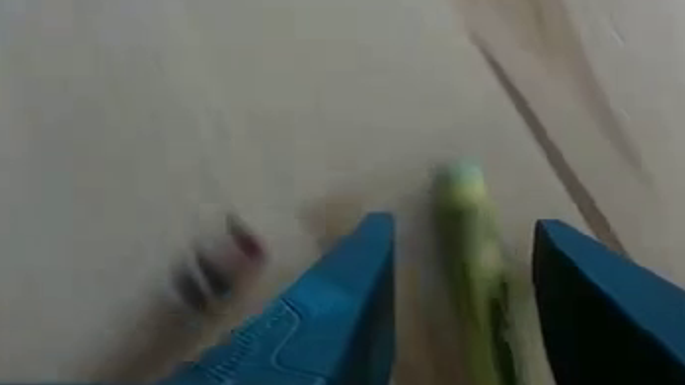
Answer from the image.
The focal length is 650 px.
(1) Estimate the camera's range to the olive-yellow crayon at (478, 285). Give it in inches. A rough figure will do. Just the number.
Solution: 4
